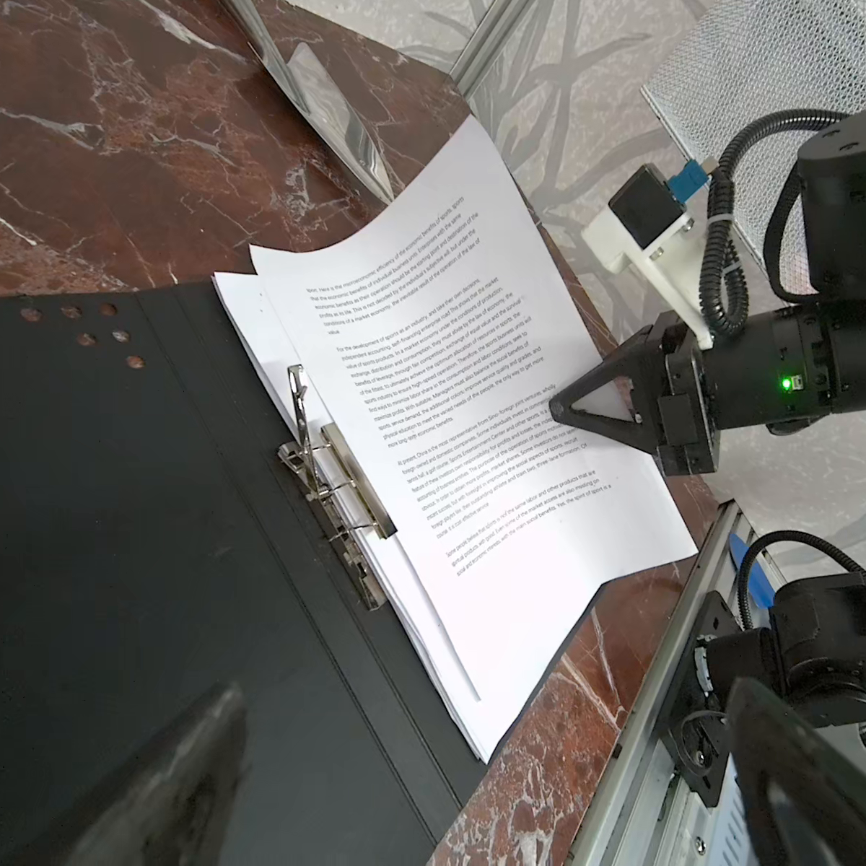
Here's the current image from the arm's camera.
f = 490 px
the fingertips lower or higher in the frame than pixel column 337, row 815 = higher
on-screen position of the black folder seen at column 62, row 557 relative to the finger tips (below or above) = above
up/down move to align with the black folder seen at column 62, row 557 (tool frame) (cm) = 4.0 down
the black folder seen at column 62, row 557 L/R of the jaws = left
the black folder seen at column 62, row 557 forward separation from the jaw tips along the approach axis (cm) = 9.1
